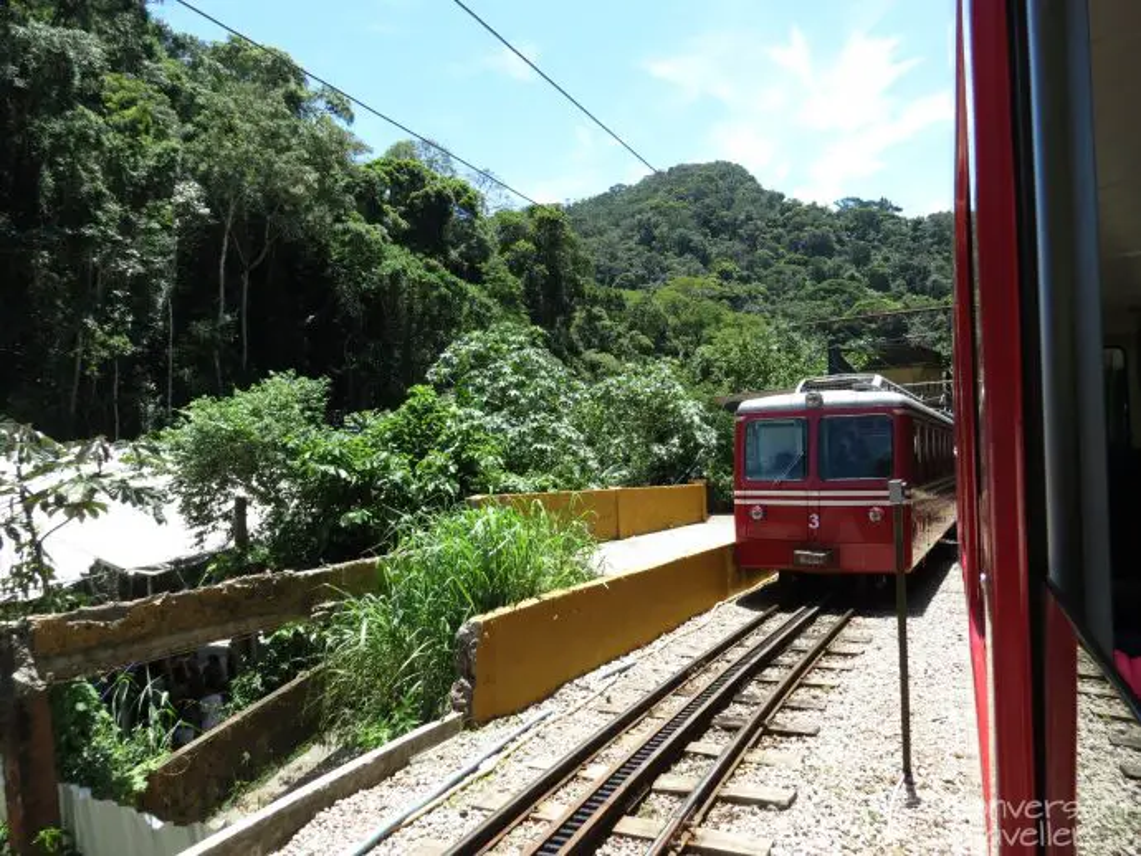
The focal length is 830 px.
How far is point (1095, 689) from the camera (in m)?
1.234
